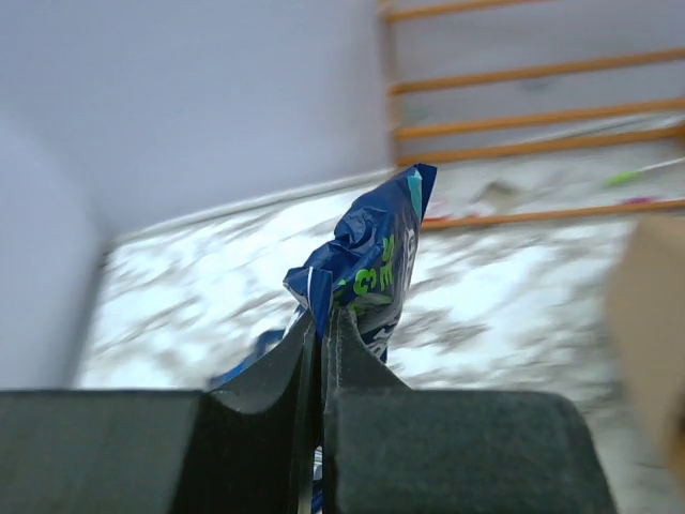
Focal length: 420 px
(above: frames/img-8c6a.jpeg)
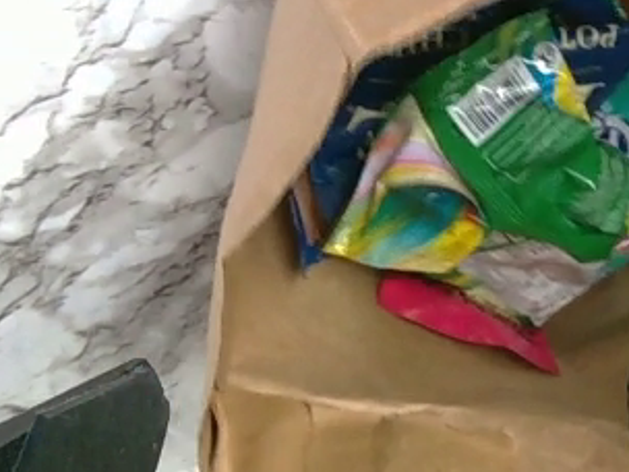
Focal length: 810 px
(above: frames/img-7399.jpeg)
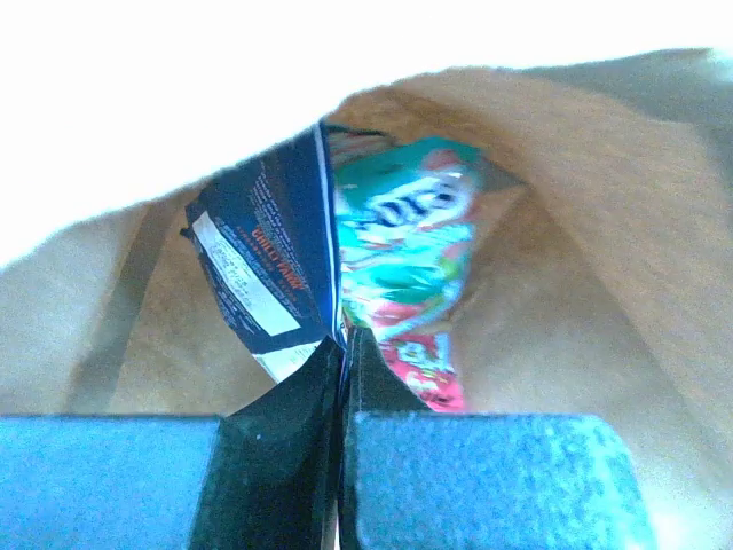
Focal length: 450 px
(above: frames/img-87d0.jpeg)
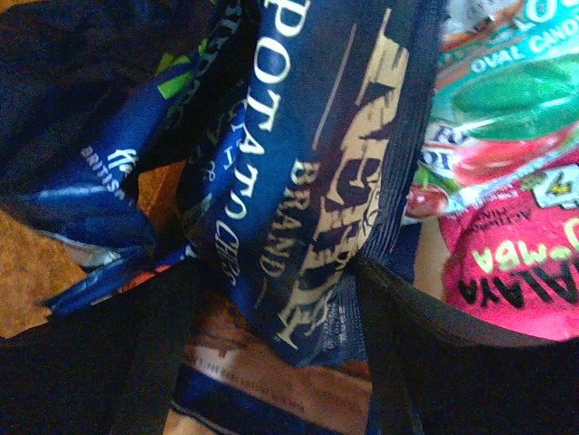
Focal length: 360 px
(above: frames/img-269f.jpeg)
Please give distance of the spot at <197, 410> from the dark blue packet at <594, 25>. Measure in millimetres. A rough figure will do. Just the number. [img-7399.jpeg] 229
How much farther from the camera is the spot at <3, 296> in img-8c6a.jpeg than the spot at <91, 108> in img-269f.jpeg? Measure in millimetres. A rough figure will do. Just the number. 431
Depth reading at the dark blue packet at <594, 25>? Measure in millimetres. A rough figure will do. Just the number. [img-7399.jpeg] 288
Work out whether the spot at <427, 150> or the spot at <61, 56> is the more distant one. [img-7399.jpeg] spot at <61, 56>
